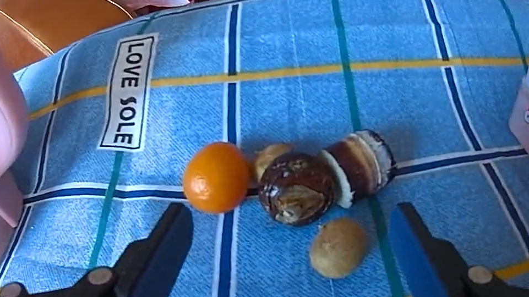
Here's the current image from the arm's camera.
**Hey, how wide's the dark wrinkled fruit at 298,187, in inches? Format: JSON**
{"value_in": 1.4}

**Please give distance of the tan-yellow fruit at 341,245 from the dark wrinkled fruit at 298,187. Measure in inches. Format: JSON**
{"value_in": 1.3}

